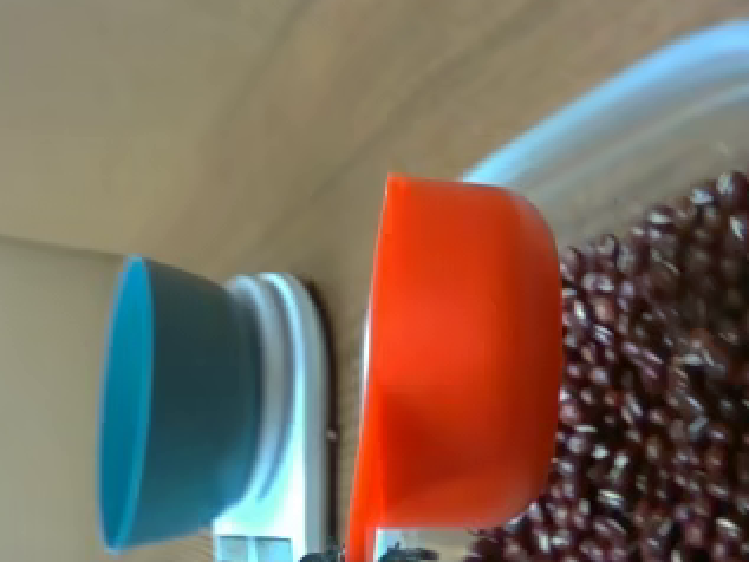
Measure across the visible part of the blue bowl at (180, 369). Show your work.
Real size ≈ 13.8 cm
Opposite edges: (171, 536), (189, 275)
Size in pixels = √((189 - 171)² + (536 - 275)²) = 262 px
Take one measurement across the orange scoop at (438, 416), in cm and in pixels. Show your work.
Real size ≈ 2.9 cm
Opposite edges: (364, 409), (554, 428)
Size in pixels = √((554 - 364)² + (428 - 409)²) = 191 px
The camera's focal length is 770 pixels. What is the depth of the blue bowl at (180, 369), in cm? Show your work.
Depth = focal length × real size / size in pixels = 770 × 13.8 / 262 = 40.6 cm
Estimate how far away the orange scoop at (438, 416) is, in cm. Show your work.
Depth = focal length × real size / size in pixels = 770 × 2.9 / 191 = 11.7 cm
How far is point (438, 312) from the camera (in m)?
0.111
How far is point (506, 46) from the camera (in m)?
0.321
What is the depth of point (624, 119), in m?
0.149
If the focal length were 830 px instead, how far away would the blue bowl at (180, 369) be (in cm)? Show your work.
Depth = focal length × real size / size in pixels = 830 × 13.8 / 262 = 43.7 cm
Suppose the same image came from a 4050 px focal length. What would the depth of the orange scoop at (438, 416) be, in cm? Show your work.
Depth = focal length × real size / size in pixels = 4050 × 2.9 / 191 = 61.5 cm
